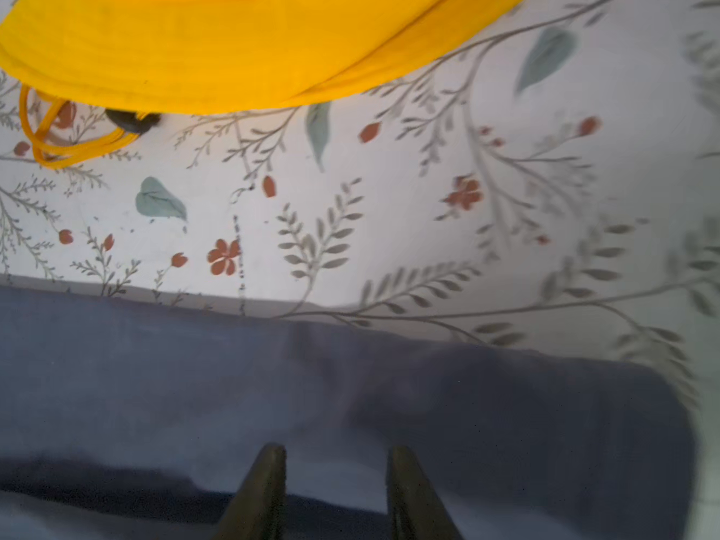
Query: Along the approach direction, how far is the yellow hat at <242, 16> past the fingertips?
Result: 12.8cm
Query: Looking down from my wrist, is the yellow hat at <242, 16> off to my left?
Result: yep
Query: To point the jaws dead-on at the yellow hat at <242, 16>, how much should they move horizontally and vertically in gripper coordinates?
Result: left: 4.3cm and up: 10.7cm
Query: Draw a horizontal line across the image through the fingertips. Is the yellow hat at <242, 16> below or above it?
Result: above
